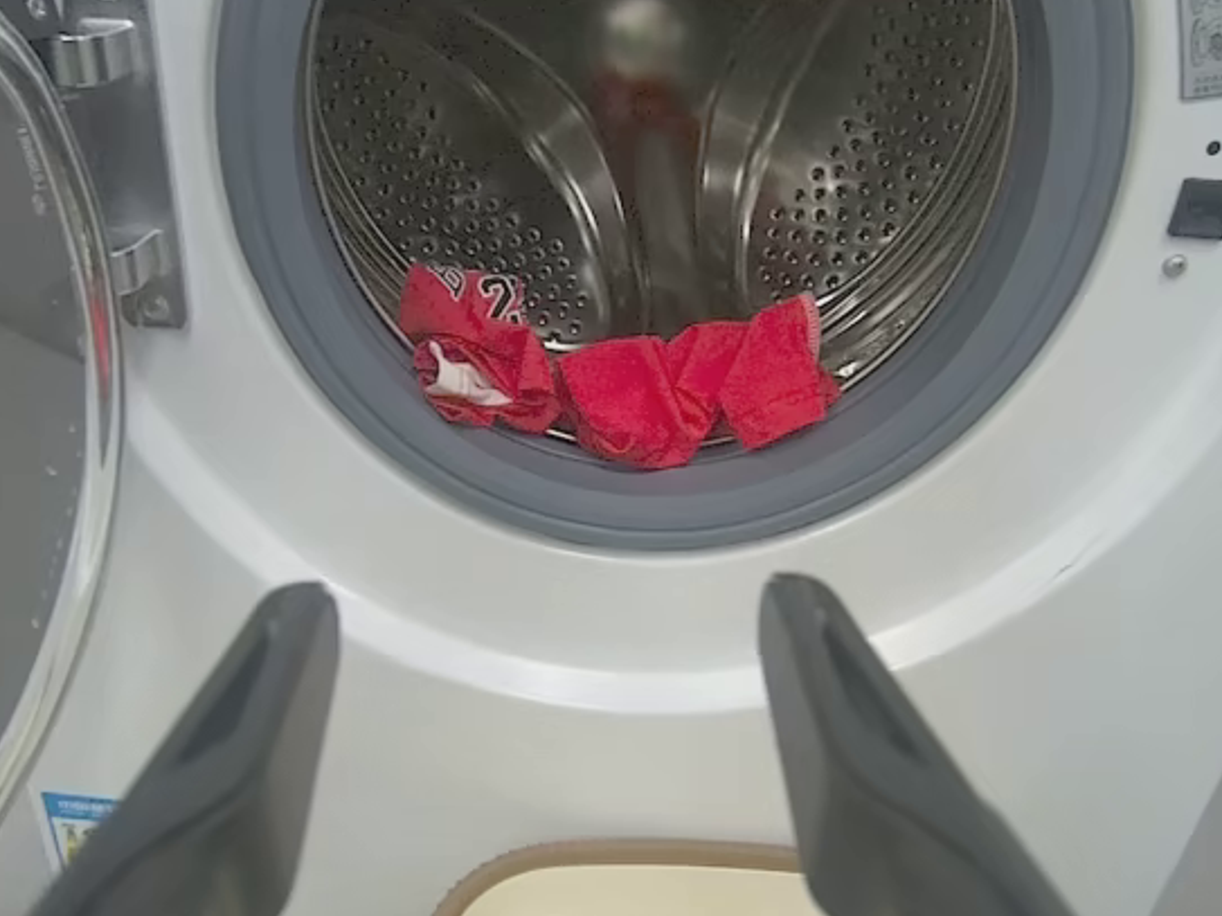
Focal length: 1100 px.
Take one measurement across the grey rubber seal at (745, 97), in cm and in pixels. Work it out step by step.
True size ≈ 33.8 cm
Edges: (219, 97), (1133, 97)
Size in pixels = 1133 - 219 = 914 px
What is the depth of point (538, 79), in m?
0.74
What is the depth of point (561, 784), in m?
0.56
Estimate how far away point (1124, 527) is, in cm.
46.3
